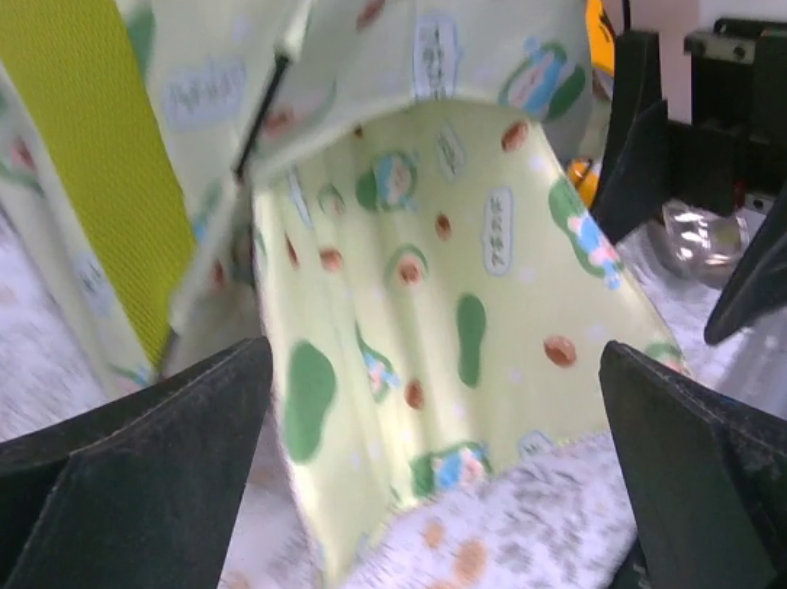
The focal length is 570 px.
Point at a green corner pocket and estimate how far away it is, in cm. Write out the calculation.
Position in the image: (312, 377)
Opposite edges: (304, 461), (315, 348)
Apparent span = √((315 - 304)² + (461 - 348)²) = 114 px
Real span ≈ 5.2 cm
Distance = focal length · real span / apparent span = 570 · 5.2 / 114 = 26.0 cm
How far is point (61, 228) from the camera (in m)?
0.297
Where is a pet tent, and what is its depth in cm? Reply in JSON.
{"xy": [426, 58], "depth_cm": 25.5}
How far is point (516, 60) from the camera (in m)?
0.275
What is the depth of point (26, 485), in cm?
6.2
